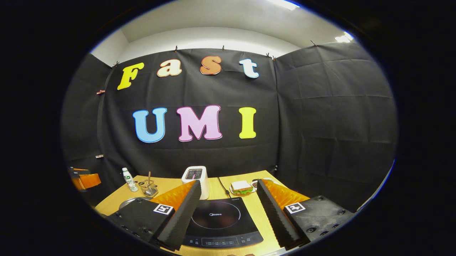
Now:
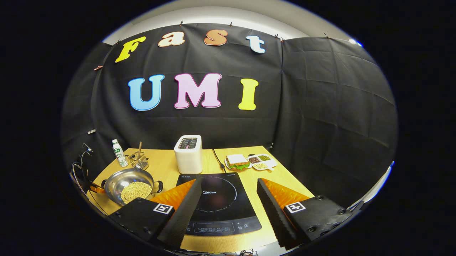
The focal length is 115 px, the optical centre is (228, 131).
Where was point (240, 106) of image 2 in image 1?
[241, 136]
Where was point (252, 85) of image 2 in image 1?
[250, 113]
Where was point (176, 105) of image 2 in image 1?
[181, 138]
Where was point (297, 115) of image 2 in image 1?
[297, 136]
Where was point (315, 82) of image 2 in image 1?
[309, 100]
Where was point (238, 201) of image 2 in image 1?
[242, 221]
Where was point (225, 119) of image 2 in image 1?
[228, 149]
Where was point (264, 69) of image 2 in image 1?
[260, 94]
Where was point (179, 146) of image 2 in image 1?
[186, 177]
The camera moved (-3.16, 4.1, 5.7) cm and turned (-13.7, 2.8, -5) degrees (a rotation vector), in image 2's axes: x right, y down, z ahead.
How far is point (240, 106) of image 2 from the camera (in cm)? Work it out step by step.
In image 1: (241, 136)
Lens distortion: small
Without the rotation = (241, 136) rotated by (13.7, -2.8, 5) degrees = (236, 109)
Parallax in x = 236 − 240 = -4 px, too small to triangulate
Depth by eye ≈ 96.1 cm
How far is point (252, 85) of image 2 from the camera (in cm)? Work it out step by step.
In image 1: (250, 113)
Lens distortion: too large to triangulate
Depth by eye ≈ 92.9 cm
